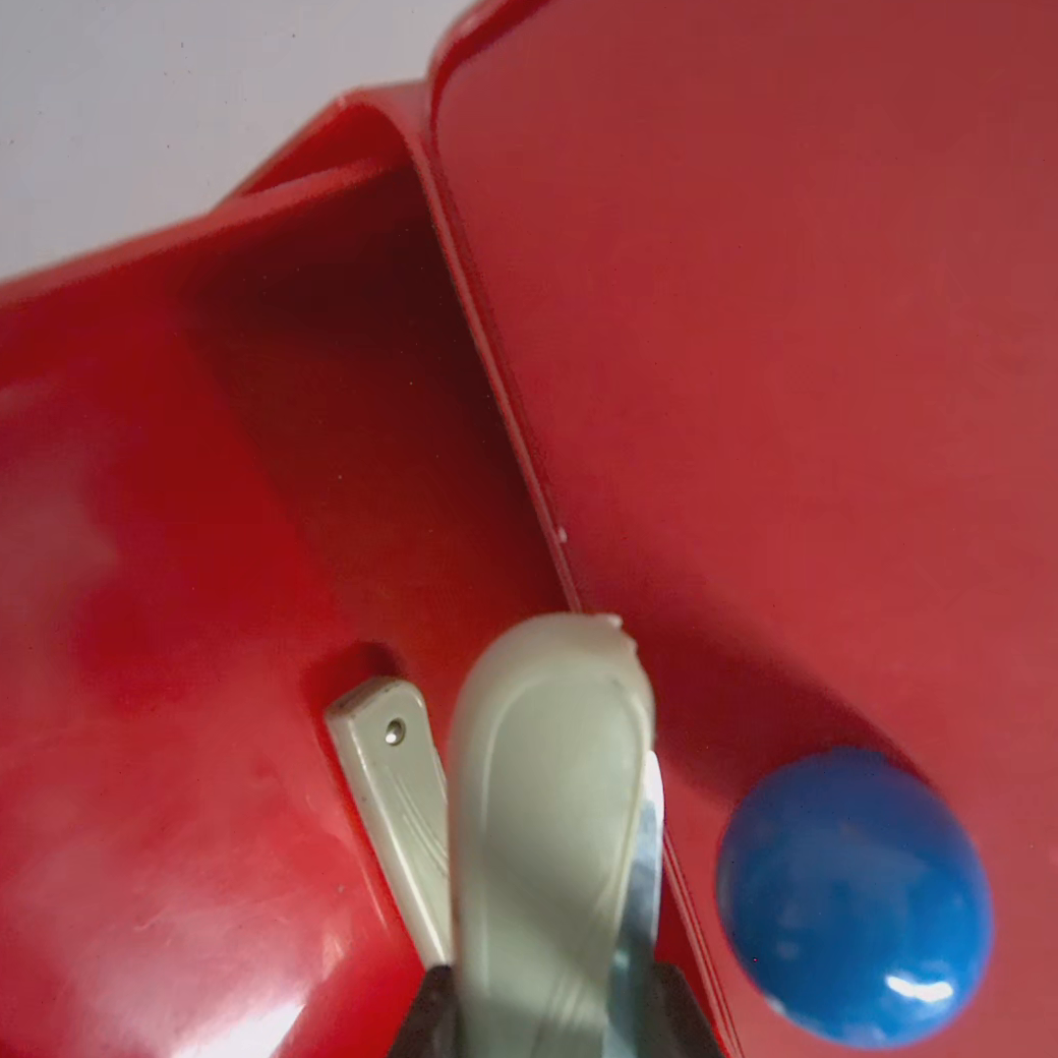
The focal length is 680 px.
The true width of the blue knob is 31mm.
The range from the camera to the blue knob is 80mm.
